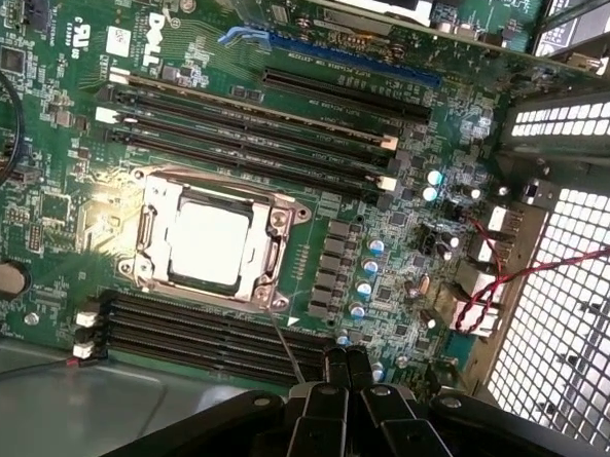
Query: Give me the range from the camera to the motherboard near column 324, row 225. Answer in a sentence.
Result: In camera coordinates, the motherboard near column 324, row 225 has a depth of 23.6cm.
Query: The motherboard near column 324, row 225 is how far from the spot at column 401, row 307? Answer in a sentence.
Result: Going straight from the spot at column 401, row 307 to the motherboard near column 324, row 225 covers 7.0cm.
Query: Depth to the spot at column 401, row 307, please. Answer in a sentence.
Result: From the viewpoint of this photo, the spot at column 401, row 307 is 24.7cm away.
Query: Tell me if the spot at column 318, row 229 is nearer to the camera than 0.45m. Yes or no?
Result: Yes.
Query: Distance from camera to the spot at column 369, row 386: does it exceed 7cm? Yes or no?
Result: Yes.
